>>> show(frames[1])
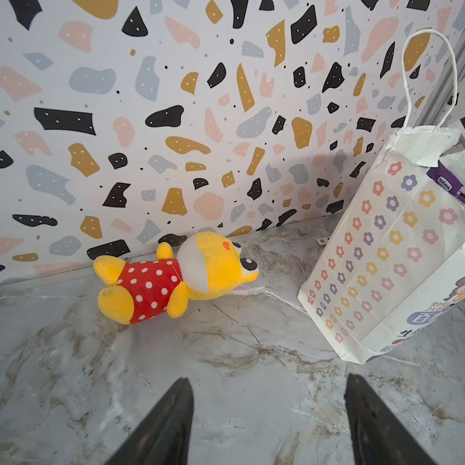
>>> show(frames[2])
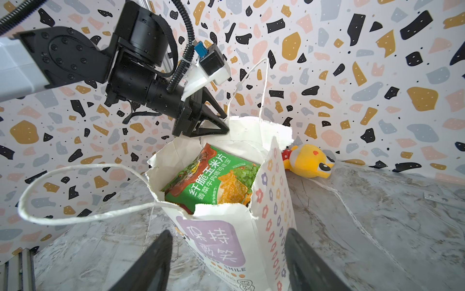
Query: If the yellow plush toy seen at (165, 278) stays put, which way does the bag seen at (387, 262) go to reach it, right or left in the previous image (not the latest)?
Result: left
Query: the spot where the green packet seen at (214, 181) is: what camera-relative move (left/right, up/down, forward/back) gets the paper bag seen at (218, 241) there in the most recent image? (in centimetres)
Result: 1.3 cm to the left; 3.7 cm up; 8.7 cm forward
